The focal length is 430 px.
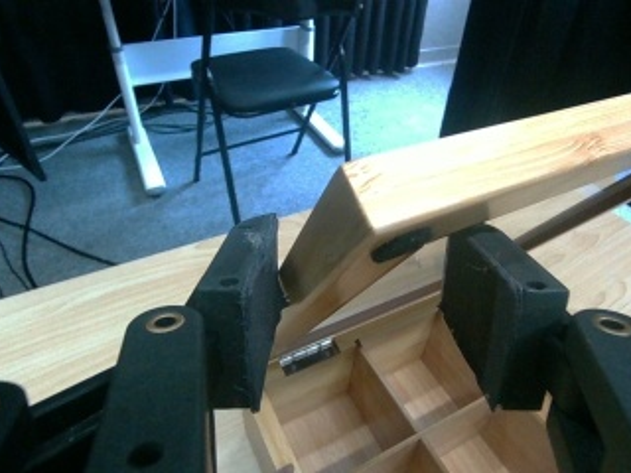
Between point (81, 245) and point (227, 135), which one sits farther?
point (227, 135)

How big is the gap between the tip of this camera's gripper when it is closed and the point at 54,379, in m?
0.328

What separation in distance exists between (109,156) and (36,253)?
1.738ft

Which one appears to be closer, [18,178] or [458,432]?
[458,432]

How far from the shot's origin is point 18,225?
135.4cm

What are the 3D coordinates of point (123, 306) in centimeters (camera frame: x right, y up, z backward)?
(-17.5, -6.4, -39.2)

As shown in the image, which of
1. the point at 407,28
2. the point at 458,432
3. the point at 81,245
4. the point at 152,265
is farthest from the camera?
the point at 407,28

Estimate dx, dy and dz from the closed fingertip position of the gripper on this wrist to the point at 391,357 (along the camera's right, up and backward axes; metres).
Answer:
(0.046, -0.084, -0.209)

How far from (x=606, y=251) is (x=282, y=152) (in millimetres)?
1375

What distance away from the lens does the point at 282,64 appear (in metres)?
1.309

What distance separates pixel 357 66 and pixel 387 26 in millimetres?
244

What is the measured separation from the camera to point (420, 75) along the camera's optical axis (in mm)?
2405

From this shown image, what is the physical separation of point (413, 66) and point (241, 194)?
1490mm

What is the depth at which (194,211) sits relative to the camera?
1.428 metres

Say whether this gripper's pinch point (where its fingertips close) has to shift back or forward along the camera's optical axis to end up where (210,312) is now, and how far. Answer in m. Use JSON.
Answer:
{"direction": "back", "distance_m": 0.039}

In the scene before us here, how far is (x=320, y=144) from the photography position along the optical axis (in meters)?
1.770

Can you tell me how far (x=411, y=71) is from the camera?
244.8cm

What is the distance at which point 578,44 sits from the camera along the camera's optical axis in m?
1.269

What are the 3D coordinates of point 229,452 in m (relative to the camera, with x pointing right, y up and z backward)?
(-0.060, -0.151, -0.299)

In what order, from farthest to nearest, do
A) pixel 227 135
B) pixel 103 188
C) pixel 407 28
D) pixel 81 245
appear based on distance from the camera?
pixel 407 28
pixel 227 135
pixel 103 188
pixel 81 245

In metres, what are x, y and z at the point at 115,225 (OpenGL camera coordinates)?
(-0.636, 0.034, -1.368)

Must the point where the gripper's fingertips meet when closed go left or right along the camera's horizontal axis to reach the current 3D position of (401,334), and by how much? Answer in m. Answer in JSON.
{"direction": "right", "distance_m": 0.049}

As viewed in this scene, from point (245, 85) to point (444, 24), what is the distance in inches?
70.16

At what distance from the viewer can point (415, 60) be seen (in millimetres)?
2408

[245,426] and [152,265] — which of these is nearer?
[245,426]

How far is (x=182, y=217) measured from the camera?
4.606ft

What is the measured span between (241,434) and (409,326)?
0.471 feet
